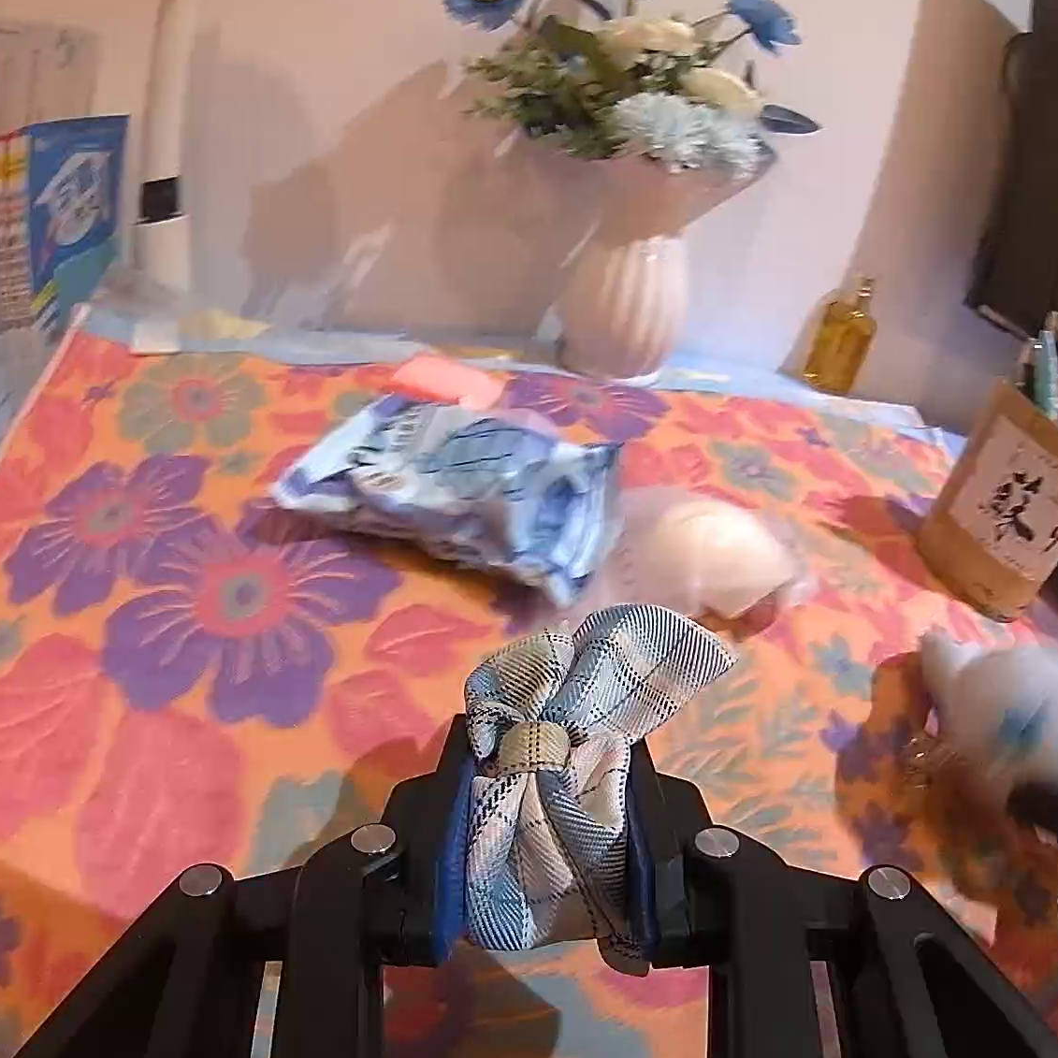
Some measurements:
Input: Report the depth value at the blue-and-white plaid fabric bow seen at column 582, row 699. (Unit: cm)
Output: ~10.9 cm
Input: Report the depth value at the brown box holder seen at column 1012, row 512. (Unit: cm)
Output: ~23.6 cm
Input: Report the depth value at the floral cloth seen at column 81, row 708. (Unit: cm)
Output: ~13.9 cm
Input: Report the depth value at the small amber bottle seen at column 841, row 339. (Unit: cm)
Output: ~49.1 cm
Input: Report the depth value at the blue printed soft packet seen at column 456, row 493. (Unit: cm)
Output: ~20.0 cm
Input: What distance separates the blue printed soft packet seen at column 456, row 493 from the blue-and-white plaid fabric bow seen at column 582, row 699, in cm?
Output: ~11.3 cm
